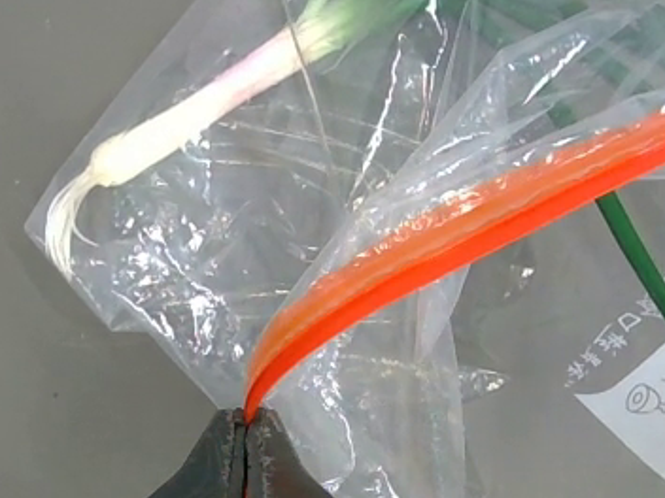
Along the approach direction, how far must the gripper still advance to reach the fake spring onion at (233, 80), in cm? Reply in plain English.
Ignoring sideways offset, the fake spring onion at (233, 80) is ahead of the fingertips along the tool axis by 16.1 cm.

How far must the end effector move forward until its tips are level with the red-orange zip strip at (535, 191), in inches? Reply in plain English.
The fingertips would draw even with the red-orange zip strip at (535, 191) after a forward move of 0.6 in.

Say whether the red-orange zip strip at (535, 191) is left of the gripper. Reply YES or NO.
NO.

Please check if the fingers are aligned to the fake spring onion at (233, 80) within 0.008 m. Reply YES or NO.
NO.

